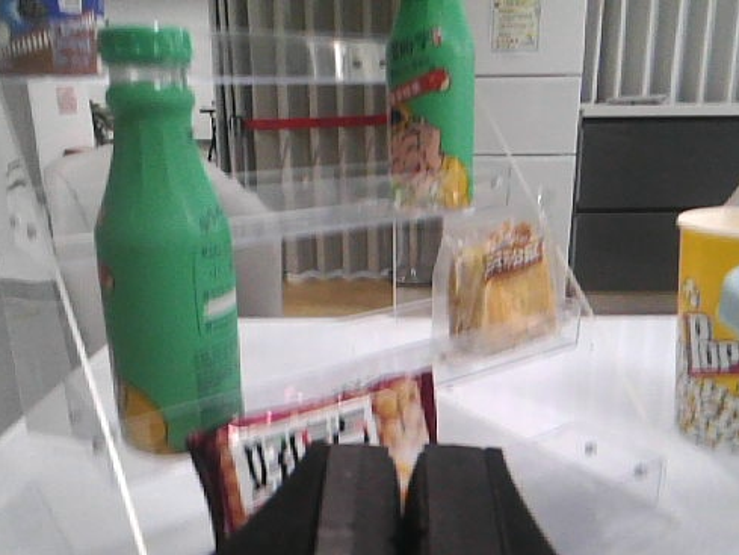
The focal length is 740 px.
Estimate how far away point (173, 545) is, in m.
0.483
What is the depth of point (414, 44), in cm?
51.6
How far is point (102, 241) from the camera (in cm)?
35.8
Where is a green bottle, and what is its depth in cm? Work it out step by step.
Location: (165, 272)
Edges: (94, 242), (231, 230)
Apparent size = √((231 - 94)² + (242 - 230)²) = 138 px
Physical size ≈ 6.4 cm
Distance from the camera = focal length × physical size / apparent size = 740 × 6.4 / 138 = 34.3 cm
